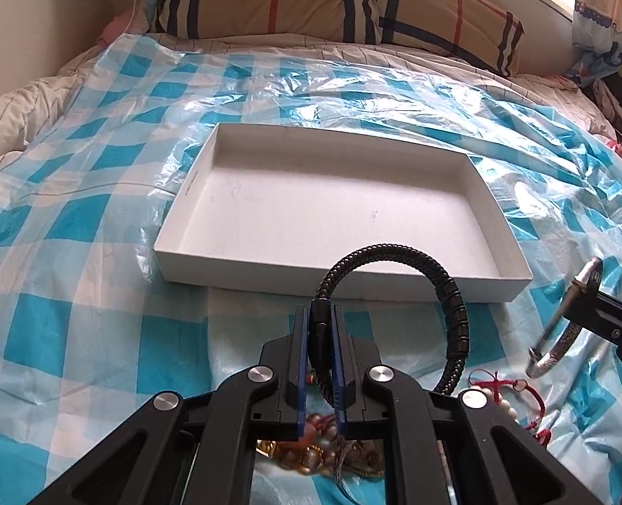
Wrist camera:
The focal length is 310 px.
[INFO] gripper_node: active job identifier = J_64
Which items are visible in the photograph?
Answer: White tray, black braided loop, bracelets, beads, plastic sheet, pillows, grippers
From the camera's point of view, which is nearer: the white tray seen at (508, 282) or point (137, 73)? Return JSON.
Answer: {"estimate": "white tray seen at (508, 282)"}
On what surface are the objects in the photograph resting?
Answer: A checkered plastic sheet
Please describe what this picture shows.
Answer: A robotic gripper holds a black braided loop in front of an empty white tray on a blue and white checkered plastic sheet, with assorted bracelets and beads nearby and a second gripper holding another band at the right.
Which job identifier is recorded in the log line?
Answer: The recorded job identifier is J_64.
